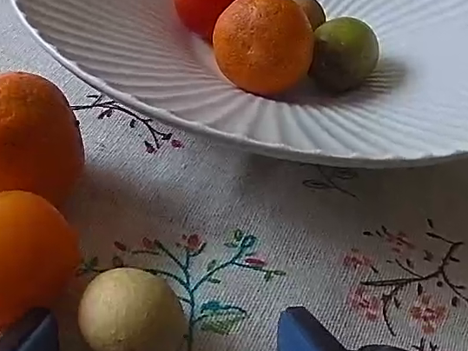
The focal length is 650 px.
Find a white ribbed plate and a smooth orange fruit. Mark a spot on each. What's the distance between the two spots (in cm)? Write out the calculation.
White ribbed plate: at (458, 80), depth ≈ 22.3 cm
Smooth orange fruit: at (265, 40), depth ≈ 21.4 cm
Gap in the image plane ≈ 7.6 cm
Depth gap = 22.3 − 21.4 = 0.9 cm
Distance = √(gap in the image plane² + depth gap²) = √(7.6² + 0.9²) = 7.7 cm
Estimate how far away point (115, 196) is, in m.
0.199
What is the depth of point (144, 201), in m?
0.198
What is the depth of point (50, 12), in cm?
20.9
